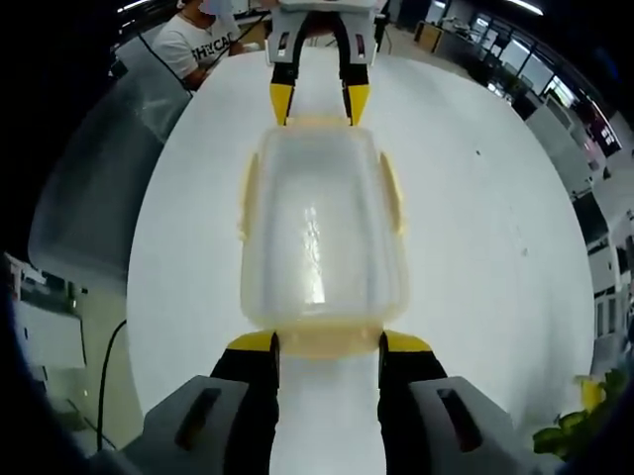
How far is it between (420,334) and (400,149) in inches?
9.86

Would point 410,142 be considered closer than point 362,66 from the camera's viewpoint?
No

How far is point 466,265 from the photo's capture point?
0.717 ft

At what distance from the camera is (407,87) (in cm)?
37.0

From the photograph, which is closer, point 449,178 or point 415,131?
point 449,178

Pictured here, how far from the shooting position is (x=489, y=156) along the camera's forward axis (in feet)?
1.010

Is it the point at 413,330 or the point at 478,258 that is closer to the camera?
the point at 413,330

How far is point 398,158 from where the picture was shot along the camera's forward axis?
270 millimetres

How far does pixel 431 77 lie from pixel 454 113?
216mm

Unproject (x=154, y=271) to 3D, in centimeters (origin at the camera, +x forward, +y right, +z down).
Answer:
(19.5, -20.9, 3.8)

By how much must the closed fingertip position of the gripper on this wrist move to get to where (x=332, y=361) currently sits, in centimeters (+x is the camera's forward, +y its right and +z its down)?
(4.9, -0.4, 5.9)

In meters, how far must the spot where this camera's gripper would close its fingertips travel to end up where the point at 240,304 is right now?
0.114

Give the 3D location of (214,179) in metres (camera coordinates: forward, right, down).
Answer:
(0.241, -0.144, -0.081)

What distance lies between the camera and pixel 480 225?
0.242m

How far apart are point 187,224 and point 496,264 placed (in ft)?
1.356

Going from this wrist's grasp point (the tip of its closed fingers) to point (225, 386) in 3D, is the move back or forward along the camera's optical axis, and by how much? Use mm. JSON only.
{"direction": "back", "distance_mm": 73}

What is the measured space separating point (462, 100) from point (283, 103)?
1.828 feet

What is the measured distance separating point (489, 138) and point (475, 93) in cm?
33.7

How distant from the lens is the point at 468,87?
46.5 centimetres

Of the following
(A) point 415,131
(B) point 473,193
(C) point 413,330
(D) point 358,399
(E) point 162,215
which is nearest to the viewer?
(D) point 358,399

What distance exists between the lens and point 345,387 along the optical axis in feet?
0.549

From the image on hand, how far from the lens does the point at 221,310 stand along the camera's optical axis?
0.615 feet

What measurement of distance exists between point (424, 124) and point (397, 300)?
1.042 feet

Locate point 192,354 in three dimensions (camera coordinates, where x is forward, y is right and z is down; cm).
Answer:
(16.7, -13.9, 12.1)

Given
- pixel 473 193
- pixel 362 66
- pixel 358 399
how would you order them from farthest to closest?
pixel 473 193 > pixel 358 399 > pixel 362 66

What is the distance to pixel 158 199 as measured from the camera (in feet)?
0.752

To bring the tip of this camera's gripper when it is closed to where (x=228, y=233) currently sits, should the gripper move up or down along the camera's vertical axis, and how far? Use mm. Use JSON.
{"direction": "up", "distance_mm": 64}
